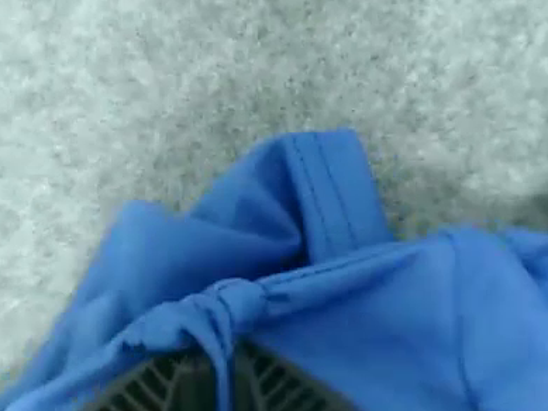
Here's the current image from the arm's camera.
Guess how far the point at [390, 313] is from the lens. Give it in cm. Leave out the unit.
15.1
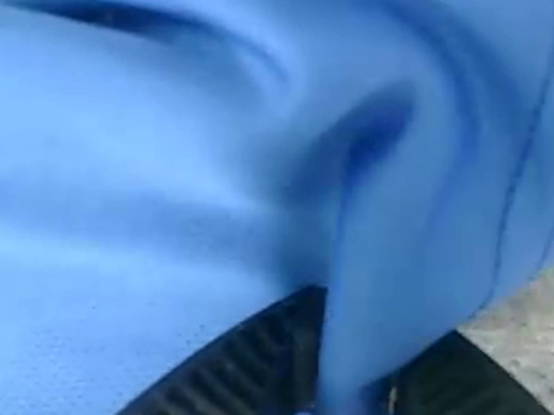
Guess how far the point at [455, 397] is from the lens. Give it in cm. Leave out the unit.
10.2
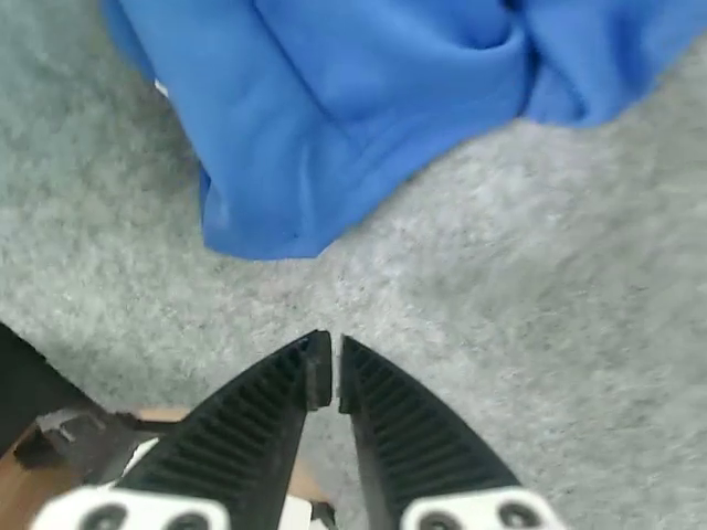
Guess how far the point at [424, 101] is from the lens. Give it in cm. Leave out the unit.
15.4
